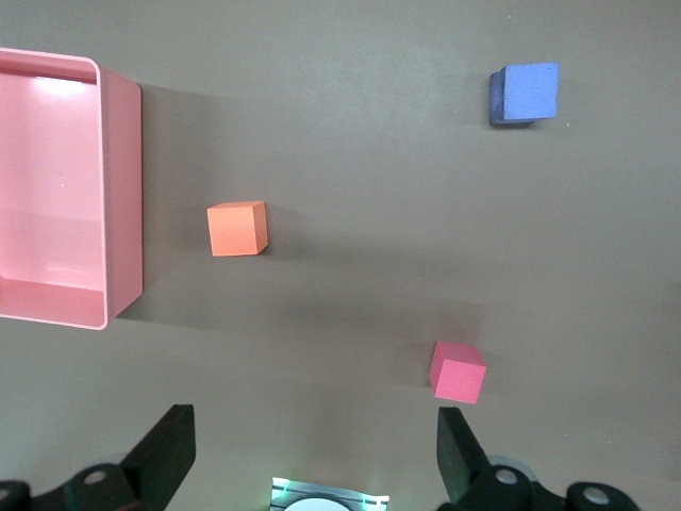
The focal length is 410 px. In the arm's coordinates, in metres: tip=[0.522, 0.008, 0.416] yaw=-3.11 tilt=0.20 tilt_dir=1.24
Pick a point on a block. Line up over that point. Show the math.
Block: at (458, 367)
Going straight down, the gripper lands at: (358, 221)
Error right in the image ≈ 0.135 m
Error up in the image ≈ -0.185 m
Image right, in the arm's axes = (cos(yaw), sin(yaw)) = (cos(-3.11), sin(-3.11)) = (-1.000, -0.032)
Image up, in the arm's axes = (-sin(yaw), cos(yaw)) = (0.032, -1.000)
Move = error right * image right + error up * image up = 0.135 * (-1.000, -0.032) + (-0.185) * (0.032, -1.000) = (-0.141, 0.181) m
New position = tip + move = (0.522, 0.008) + (-0.141, 0.181) = (0.381, 0.189) m
Length of the move = sqrt((-0.141)^2 + 0.181^2) = 0.229 m
Lined up already (within 0.02 m)? 0.229 >= 0.02, so no
